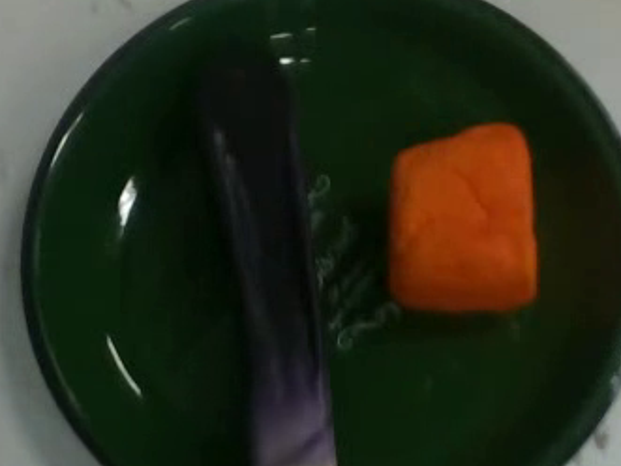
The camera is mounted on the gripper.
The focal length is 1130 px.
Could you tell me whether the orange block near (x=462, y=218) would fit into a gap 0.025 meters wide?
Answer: No
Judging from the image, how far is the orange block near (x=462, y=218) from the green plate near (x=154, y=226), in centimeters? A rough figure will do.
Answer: Roughly 12 centimeters
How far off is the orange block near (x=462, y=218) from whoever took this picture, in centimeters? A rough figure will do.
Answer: Roughly 38 centimeters
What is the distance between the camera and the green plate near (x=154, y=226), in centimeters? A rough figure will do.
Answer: Roughly 43 centimeters
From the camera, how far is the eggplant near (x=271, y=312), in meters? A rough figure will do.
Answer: Roughly 0.38 meters
